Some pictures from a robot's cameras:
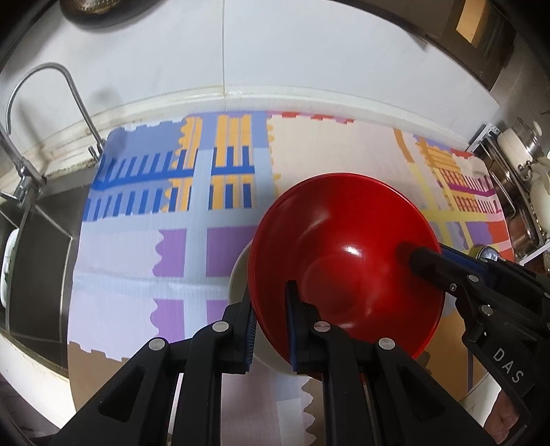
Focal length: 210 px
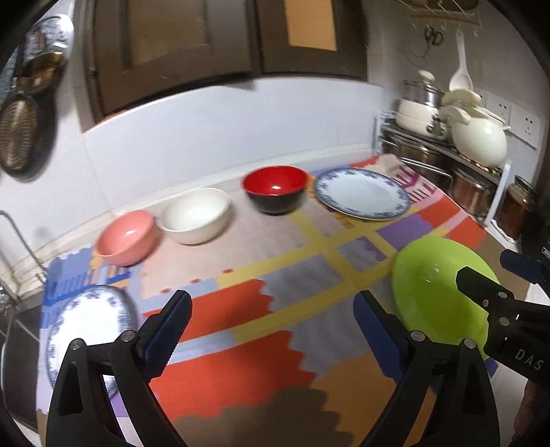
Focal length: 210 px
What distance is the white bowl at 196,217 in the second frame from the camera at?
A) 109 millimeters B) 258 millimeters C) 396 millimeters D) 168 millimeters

C)

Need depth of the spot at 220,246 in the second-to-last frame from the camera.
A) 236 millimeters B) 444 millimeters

A)

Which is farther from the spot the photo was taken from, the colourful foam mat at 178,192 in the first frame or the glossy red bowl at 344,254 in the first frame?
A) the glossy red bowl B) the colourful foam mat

B)

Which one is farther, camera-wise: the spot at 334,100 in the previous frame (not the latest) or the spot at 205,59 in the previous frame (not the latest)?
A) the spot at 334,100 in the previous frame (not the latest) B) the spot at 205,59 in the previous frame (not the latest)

A)

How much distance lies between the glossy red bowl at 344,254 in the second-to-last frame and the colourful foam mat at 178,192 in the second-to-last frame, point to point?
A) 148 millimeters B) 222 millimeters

B)

